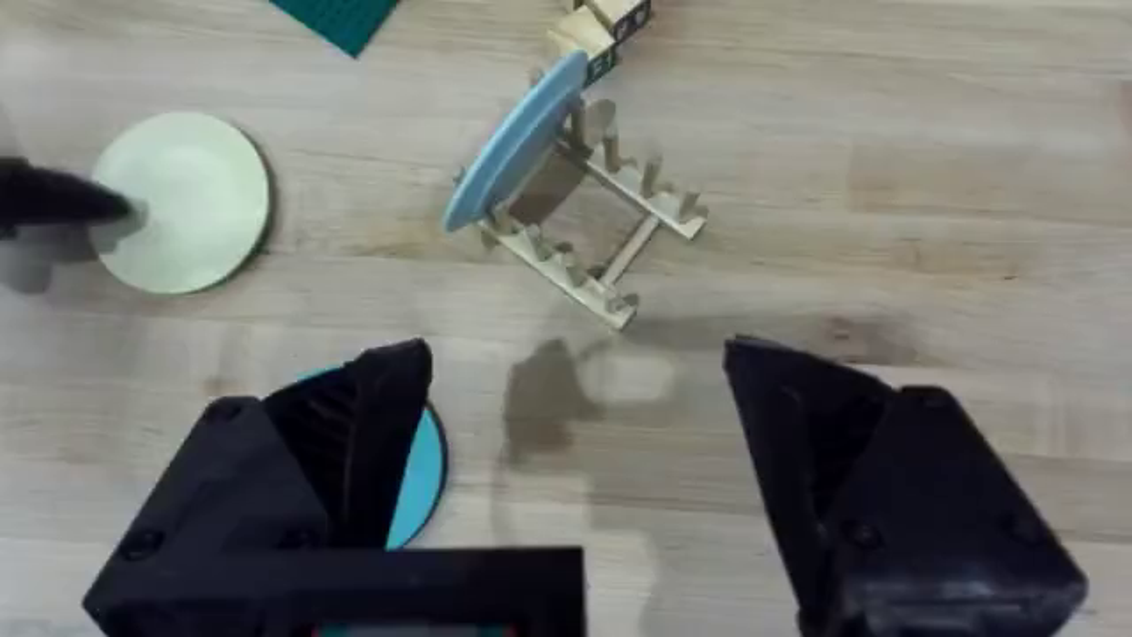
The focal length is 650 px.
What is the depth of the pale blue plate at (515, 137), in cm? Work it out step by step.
Real size ≈ 10.3 cm
Edges: (449, 231), (585, 61)
Apparent size = √((585 − 449)² + (231 − 61)²) = 218 px
Distance = focal length × real size / apparent size = 650 × 10.3 / 218 = 30.7 cm
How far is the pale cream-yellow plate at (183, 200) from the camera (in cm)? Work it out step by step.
Real size ≈ 11.7 cm
Edges: (180, 112), (185, 292)
Apparent size = √((185 − 180)² + (292 − 112)²) = 180 px
Distance = focal length × real size / apparent size = 650 × 11.7 / 180 = 42.2 cm
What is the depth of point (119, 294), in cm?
40.1
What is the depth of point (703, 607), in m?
0.36
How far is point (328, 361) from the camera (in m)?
0.39
